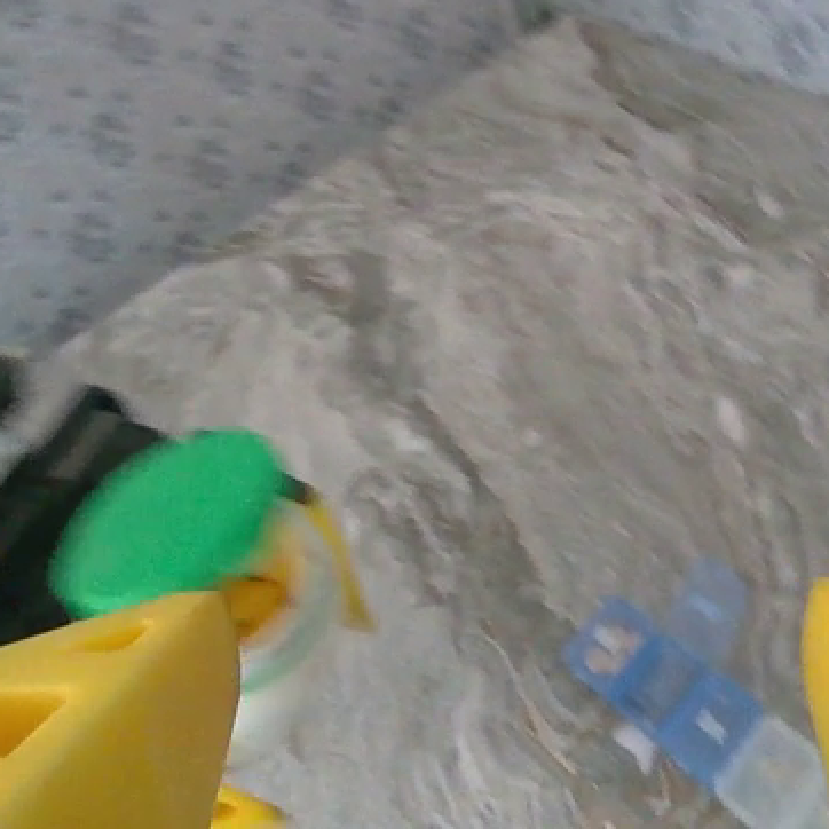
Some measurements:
Prompt: Relative to the photo, should the pill box @ x=690, y=697 be pushed down or up so it arrives at the green cap @ x=166, y=520?
Response: up

Prompt: Which sideways direction, as seen in the image, moves the gripper away from the green cap @ x=166, y=520?
Response: right

Prompt: In camera depth, does carrying the pill box @ x=690, y=697 to the green cap @ x=166, y=520 take it farther from the lens or closer to the lens?
Response: closer

Prompt: Is the pill box @ x=690, y=697 to the left of the tool center point of the end effector? Yes or no?
Response: no

